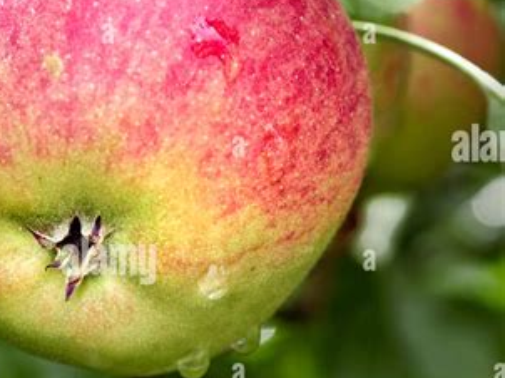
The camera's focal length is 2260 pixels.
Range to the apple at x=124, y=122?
31.8 cm
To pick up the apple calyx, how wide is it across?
1.2 cm
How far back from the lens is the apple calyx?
33.5 cm
